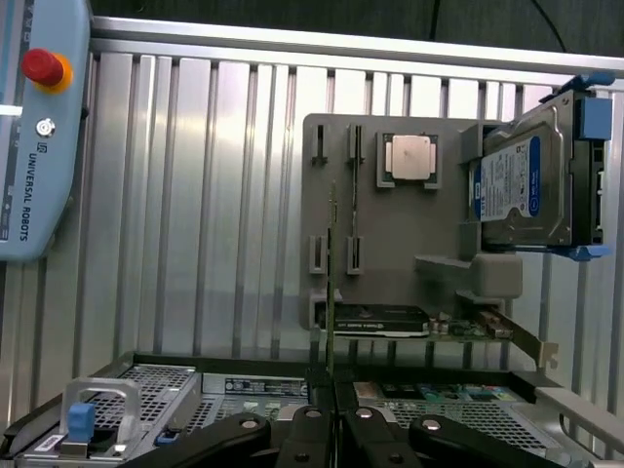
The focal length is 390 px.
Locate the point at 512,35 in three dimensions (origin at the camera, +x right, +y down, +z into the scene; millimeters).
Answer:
(687, -693, 1296)

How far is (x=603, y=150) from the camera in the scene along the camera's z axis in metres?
0.245

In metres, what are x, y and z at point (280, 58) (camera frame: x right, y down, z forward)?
(-0.032, -0.186, 0.393)

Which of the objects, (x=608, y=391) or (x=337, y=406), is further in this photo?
(x=608, y=391)

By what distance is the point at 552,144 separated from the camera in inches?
10.26

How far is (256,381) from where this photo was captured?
37.4 cm

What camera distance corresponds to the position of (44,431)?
0.243 metres

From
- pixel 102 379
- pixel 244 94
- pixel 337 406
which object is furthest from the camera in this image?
pixel 244 94

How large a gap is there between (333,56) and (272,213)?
175 mm

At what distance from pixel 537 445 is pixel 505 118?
306 mm

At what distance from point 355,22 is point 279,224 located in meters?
1.127

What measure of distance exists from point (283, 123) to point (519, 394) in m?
0.350

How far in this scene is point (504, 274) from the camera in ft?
0.825

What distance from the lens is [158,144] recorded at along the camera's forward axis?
1.269 feet

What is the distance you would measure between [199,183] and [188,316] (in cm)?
13.4

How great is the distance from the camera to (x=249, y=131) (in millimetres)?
391

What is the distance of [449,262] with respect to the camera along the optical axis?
32.2 cm

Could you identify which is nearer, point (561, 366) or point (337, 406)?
point (337, 406)

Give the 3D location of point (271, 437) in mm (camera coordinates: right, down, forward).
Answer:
(-10, 53, 101)

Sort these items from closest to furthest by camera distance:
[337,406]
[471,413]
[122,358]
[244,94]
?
1. [337,406]
2. [471,413]
3. [122,358]
4. [244,94]

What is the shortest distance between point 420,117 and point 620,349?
12.81 inches

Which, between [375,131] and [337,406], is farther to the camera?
[375,131]

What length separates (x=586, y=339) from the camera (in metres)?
0.403
